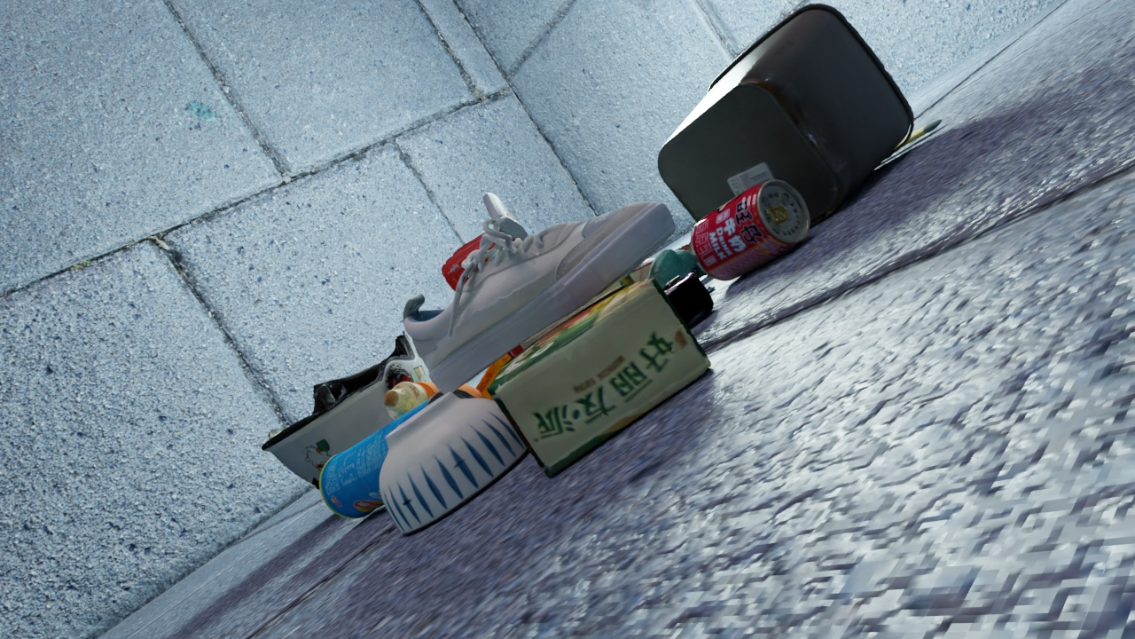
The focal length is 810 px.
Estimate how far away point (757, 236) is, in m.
0.707
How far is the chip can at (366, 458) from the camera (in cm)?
77.8
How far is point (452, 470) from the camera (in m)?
0.561
